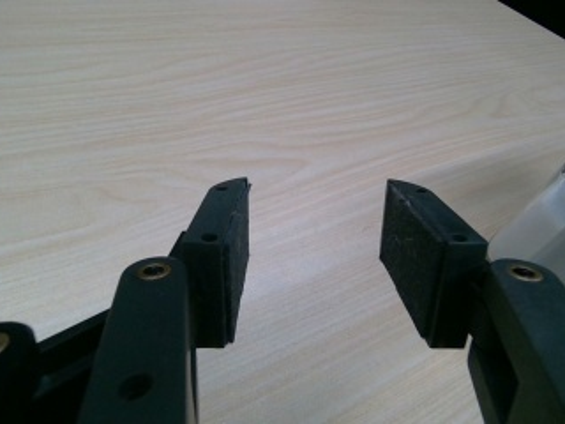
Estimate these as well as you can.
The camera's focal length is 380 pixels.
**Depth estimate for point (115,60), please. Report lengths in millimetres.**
272 millimetres

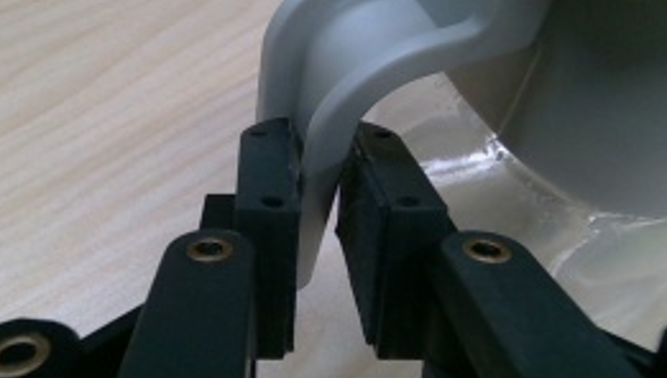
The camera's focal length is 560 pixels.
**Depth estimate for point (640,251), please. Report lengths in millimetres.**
164 millimetres

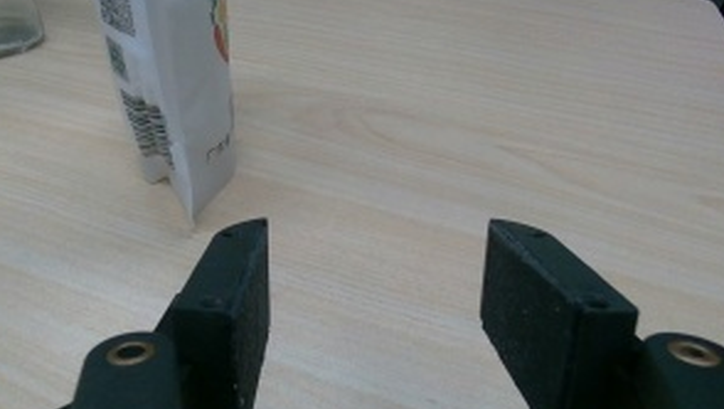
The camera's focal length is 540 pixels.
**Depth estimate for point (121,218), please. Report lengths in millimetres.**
197 millimetres

